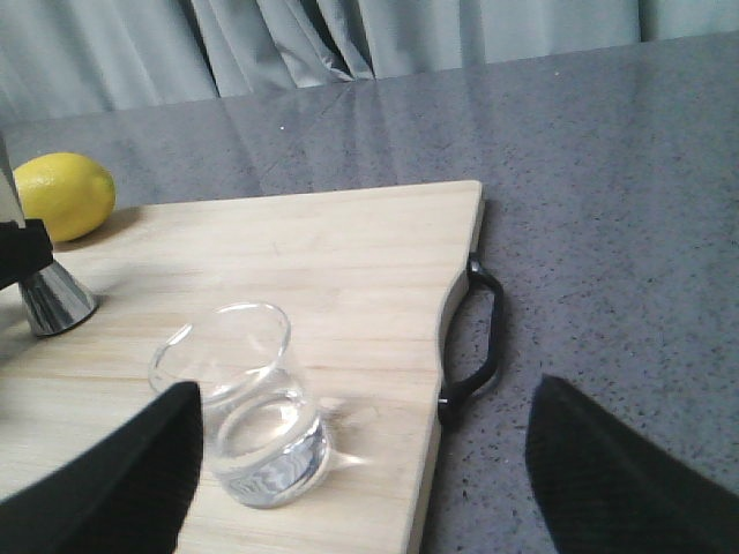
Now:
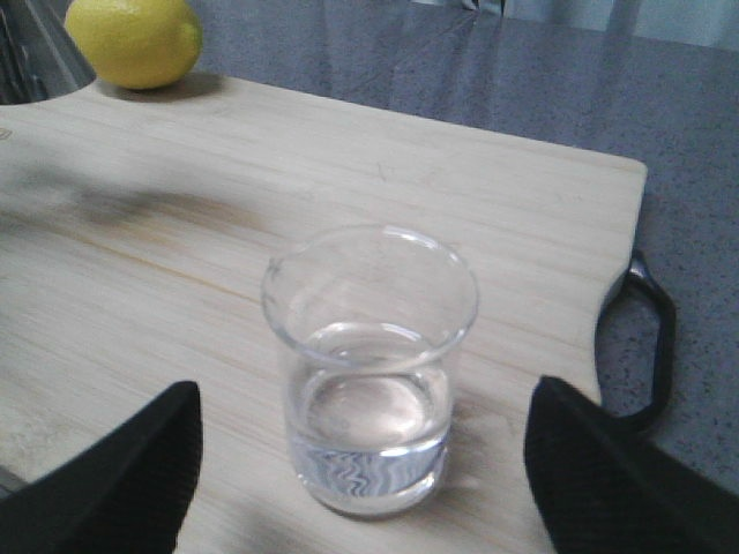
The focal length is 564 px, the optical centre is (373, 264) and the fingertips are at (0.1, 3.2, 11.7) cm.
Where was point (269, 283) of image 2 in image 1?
[155, 366]
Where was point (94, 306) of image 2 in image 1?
[66, 423]
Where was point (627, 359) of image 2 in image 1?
[477, 337]
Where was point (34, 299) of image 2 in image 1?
[20, 431]
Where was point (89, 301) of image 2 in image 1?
[62, 420]
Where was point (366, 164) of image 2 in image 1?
[264, 246]
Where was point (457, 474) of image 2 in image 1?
[341, 457]
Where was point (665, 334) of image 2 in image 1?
[495, 311]
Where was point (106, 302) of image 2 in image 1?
[75, 417]
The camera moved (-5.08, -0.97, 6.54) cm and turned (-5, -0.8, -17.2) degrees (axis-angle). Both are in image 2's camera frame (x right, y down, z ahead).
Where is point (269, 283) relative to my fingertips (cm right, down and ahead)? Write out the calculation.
Match in image 1: (155, 366)
Lens distortion: small
With the camera's turn undone = (155, 366) rotated by (5, 0.8, 17.2) degrees = (152, 249)
Disparity in x = 152 - 269 = -117 px
Pixels from centre = 152 - 373 = -221 px
Depth = (focal length * move right - pixels from centre * move ahead) / disparity = (564 * (-5.08) - (-221) * 6.54) / (-117) = (-2865.12 - (-1445.34)) / (-117) = -1419.78 / (-117) = 12.1 cm
Right of the camera = (x - centre x) * depth / focal length = (269 - 373) * 12.1 / 564 = -2.2 cm
Down from the camera = (y - centre y) * depth / focal length = (283 - 264) * 12.1 / 564 = 0.4 cm
Offset = (right, down, depth) - fingertips = (-2.2, 0.4, 12.1) - (0.1, 3.2, 11.7) = (-2.3, -2.8, 0.4) cm
Between the fingers? no
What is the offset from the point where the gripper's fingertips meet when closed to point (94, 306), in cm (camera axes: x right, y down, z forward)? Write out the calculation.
Match in image 1: (66, 423)
Lens distortion: small
With the camera's turn undone = (66, 423) rotated by (5, 0.8, 17.2) degrees = (55, 277)
Disparity in x = 55 - 94 = -39 px
Pixels from centre = 55 - 373 = -318 px
Depth = (focal length * move right - pixels from centre * move ahead) / disparity = (564 * (-5.08) - (-318) * 6.54) / (-39) = (-2865.12 - (-2079.72)) / (-39) = -785.4 / (-39) = 20.1 cm
Right of the camera = (x - centre x) * depth / focal length = (94 - 373) * 20.1 / 564 = -9.9 cm
Down from the camera = (y - centre y) * depth / focal length = (306 - 264) * 20.1 / 564 = 1.5 cm
Offset = (right, down, depth) - fingertips = (-9.9, 1.5, 20.1) - (0.1, 3.2, 11.7) = (-10.0, -1.7, 8.4) cm
Between the fingers? no
